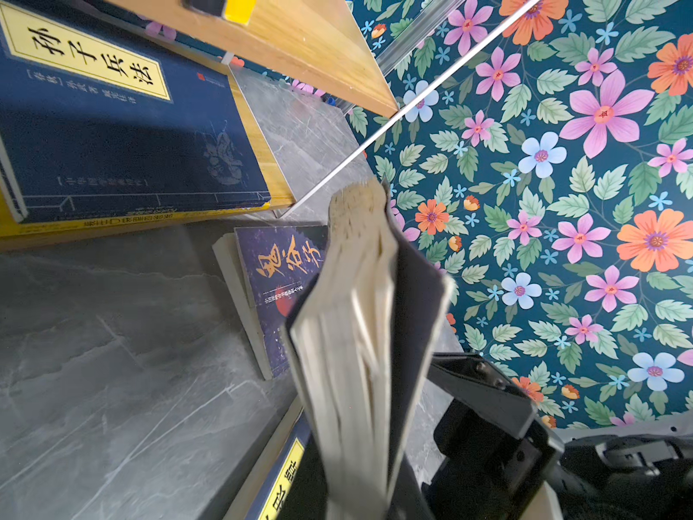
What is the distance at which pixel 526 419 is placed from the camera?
160mm

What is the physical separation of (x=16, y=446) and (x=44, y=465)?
0.058ft

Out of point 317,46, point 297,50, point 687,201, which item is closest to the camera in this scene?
point 297,50

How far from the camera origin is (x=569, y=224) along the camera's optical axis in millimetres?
629

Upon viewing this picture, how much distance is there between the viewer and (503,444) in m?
0.17

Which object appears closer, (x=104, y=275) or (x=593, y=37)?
(x=104, y=275)

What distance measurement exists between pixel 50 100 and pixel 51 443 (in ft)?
0.63

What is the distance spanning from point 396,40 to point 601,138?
0.48 meters

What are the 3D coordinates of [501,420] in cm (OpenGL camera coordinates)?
(9.0, -8.7, -16.4)

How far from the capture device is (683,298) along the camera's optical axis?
56.0cm

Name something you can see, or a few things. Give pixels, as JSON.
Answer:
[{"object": "pages", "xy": [352, 315]}]

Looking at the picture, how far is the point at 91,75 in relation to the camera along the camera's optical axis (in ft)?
0.67

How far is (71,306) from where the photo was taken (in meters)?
0.21

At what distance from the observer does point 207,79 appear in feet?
0.95

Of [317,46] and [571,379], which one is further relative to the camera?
[571,379]

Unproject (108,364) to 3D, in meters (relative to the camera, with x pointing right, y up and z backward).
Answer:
(-0.171, -0.070, -0.215)

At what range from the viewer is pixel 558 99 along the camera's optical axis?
58.8 cm

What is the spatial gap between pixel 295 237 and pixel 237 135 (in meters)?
0.13
